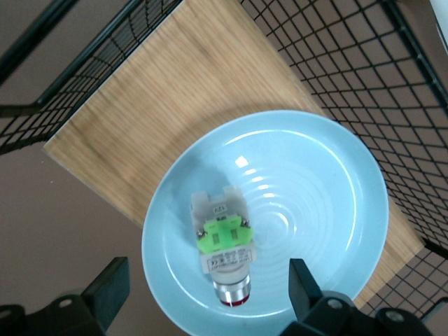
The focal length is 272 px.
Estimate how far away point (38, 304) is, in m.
0.347
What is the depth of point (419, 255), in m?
0.252
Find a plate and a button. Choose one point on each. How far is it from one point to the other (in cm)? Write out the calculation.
Plate: at (315, 181), depth ≈ 20.6 cm
Button: at (224, 242), depth ≈ 17.4 cm
Offset in the image plane ≈ 7.8 cm
Depth offset = 20.6 − 17.4 = 3.2 cm
Distance = √(offset in the image plane² + depth offset²) = √(7.8² + 3.2²) = 8.4 cm
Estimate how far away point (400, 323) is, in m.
0.092
